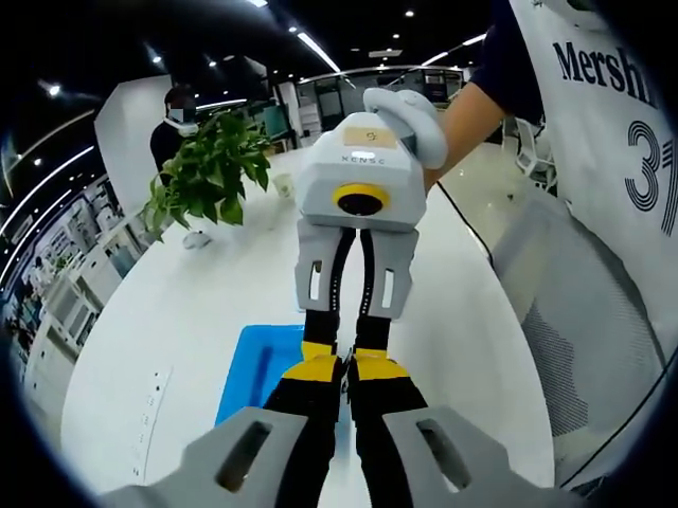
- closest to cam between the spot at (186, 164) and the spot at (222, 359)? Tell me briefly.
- It looks like the spot at (222, 359) is nearer.
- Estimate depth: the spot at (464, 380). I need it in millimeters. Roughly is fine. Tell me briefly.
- That's 208 millimetres.
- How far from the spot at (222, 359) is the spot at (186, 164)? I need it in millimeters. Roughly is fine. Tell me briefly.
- 439 millimetres
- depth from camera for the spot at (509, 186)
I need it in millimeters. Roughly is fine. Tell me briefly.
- It's about 2111 millimetres away.
